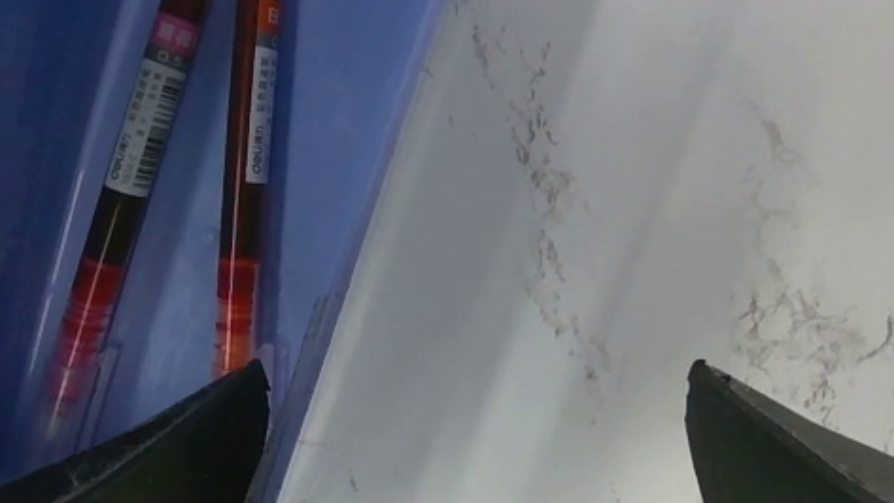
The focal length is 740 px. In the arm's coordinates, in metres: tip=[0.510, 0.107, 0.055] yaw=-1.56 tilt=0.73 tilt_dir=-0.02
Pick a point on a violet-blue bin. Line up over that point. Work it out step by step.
Violet-blue bin: pixel (112, 110)
Where the gripper would land: (472, 342)
Error right in the image: about -0.082 m
Error up in the image: about 0.057 m
Image right, in the arm's axes = (cos(yaw), sin(yaw)) = (cos(-1.56), sin(-1.56)) = (0.011, -1.000)
Image up, in the arm's axes = (-sin(yaw), cos(yaw)) = (1.000, 0.011)
Move = error right * image right + error up * image up = -0.082 * (0.011, -1.000) + 0.057 * (1.000, 0.011) = (0.056, 0.083) m
Target = tip + move = (0.510, 0.107) + (0.056, 0.083) = (0.566, 0.190) m
Length of the move = sqrt(0.056^2 + 0.083^2) = 0.100 m
Lined up already (within 0.02 m)? 0.100 >= 0.02, so no
